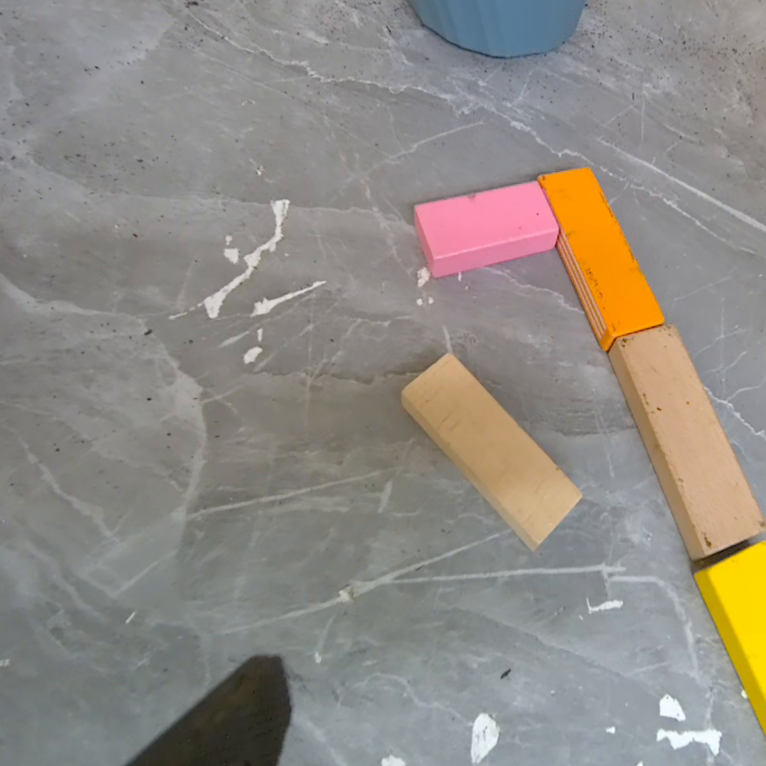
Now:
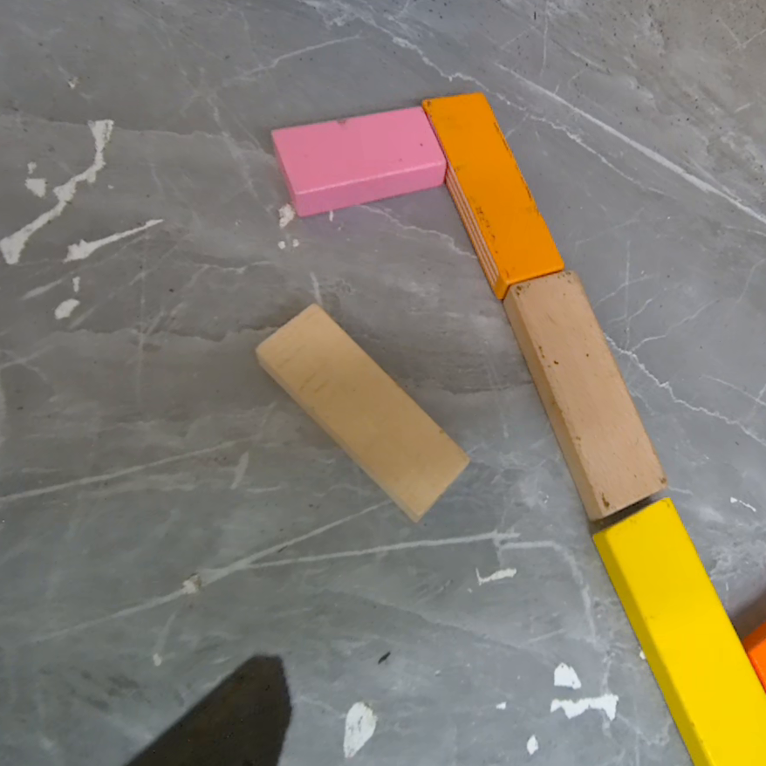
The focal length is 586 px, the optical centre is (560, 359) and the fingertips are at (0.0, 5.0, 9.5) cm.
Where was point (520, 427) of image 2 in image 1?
[625, 469]
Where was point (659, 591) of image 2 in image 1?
[760, 629]
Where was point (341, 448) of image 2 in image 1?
[469, 480]
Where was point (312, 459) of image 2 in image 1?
[444, 489]
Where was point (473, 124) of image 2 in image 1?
[581, 194]
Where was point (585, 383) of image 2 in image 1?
[686, 429]
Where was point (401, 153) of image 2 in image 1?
[520, 222]
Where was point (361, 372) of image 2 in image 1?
[488, 413]
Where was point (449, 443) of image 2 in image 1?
[564, 480]
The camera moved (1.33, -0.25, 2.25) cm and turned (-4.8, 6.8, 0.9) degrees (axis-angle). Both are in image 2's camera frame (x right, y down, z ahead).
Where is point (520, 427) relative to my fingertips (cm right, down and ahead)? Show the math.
Same point in image 1: (625, 469)
Lens distortion: small
Corrected for the turn = (625, 469) rotated by (4.8, -6.8, -0.9) degrees = (556, 418)
Shift in x = 556 - 520 = 36 px
Pixels from centre = 556 - 560 = -4 px
Depth = (focal length * move right - pixels from centre * move ahead) / shift = (586 * 1.33 - (-4) * 2.25) / 36 = (779.38 - (-9)) / 36 = 788.38 / 36 = 21.9 cm
Right of the camera = (x - centre x) * depth / focal length = (520 - 560) * 21.9 / 586 = -1.5 cm
Down from the camera = (y - centre y) * depth / focal length = (427 - 359) * 21.9 / 586 = 2.5 cm
Offset = (right, down, depth) - fingertips = (-1.5, 2.5, 21.9) - (0.0, 5.0, 9.5) = (-1.5, -2.5, 12.4) cm
Between the fingers? no
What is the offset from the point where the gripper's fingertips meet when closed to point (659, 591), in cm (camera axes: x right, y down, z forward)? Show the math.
Same point in image 1: (760, 629)
Lens distortion: small
Corrected for the turn = (760, 629) rotated by (4.8, -6.8, -0.9) degrees = (683, 562)
Shift in y = 562 - 591 = -29 px
Pixels from centre = 562 - 359 = 203 px
Depth = (focal length * move down - pixels from centre * move ahead) / shift = (586 * (-0.25) - 203 * 2.25) / (-29) = (-146.5 - 456.75) / (-29) = -603.25 / (-29) = 20.8 cm
Right of the camera: about 3.5 cm
Down from the camera: about 7.7 cm
Offset = (right, down, depth) - fingertips = (3.5, 7.7, 20.8) - (0.0, 5.0, 9.5) = (3.5, 2.7, 11.3) cm
Between the fingers? no
